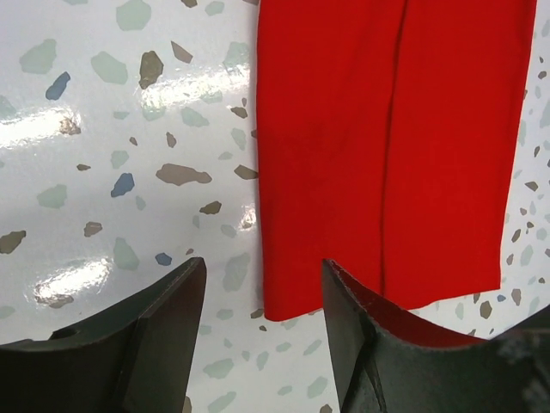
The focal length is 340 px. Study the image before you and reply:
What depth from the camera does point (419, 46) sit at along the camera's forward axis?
23.1cm

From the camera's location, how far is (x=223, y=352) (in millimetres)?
224

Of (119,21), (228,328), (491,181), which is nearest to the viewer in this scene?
(119,21)

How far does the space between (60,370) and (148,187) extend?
6.02 inches

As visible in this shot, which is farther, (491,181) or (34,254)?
(491,181)

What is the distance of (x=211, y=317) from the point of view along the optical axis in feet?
0.713

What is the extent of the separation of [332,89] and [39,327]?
222 millimetres

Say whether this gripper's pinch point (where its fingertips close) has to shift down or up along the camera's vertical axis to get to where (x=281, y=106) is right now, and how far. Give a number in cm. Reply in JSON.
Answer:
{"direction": "up", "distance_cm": 8.8}

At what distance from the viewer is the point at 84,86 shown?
0.173 m

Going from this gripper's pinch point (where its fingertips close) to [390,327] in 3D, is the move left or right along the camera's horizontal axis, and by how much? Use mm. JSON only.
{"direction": "right", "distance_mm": 33}

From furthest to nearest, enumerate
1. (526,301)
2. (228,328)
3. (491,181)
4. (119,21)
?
(526,301), (491,181), (228,328), (119,21)

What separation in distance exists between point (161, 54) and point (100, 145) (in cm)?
6.0

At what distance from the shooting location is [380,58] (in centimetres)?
22.3

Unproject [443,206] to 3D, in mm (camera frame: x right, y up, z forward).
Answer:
(130, 2, 265)

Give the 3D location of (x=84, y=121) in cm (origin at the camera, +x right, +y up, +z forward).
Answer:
(-10.3, 4.6, 17.5)

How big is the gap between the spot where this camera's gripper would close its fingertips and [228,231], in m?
0.069

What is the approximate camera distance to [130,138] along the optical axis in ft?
0.603

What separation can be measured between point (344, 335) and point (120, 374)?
0.059 metres

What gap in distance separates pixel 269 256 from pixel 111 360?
0.159 meters

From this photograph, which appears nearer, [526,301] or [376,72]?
[376,72]

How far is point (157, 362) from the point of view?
0.088m

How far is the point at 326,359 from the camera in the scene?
0.255m

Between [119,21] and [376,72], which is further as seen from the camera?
[376,72]

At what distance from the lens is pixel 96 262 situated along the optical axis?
0.189m

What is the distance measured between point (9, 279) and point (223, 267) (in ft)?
0.375

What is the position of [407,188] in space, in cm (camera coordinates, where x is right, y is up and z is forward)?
(9.5, 1.6, 24.9)

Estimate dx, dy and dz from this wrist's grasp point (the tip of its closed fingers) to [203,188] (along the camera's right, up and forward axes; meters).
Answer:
(-0.038, 0.037, 0.054)
